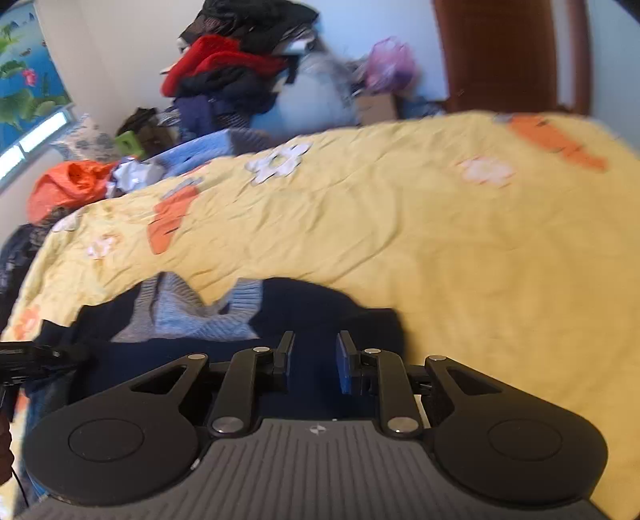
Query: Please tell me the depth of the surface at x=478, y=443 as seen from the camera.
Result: 46 millimeters
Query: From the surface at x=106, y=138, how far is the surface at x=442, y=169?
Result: 2347 millimeters
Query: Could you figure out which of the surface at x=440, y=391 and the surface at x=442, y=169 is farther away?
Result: the surface at x=442, y=169
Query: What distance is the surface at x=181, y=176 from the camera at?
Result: 545 millimeters
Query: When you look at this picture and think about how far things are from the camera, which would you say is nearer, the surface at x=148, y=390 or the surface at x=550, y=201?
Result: the surface at x=148, y=390
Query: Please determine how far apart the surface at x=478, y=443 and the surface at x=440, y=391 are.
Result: 25 millimeters
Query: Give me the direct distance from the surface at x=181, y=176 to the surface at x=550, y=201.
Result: 613 millimeters
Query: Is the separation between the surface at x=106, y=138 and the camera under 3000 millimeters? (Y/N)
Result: Y
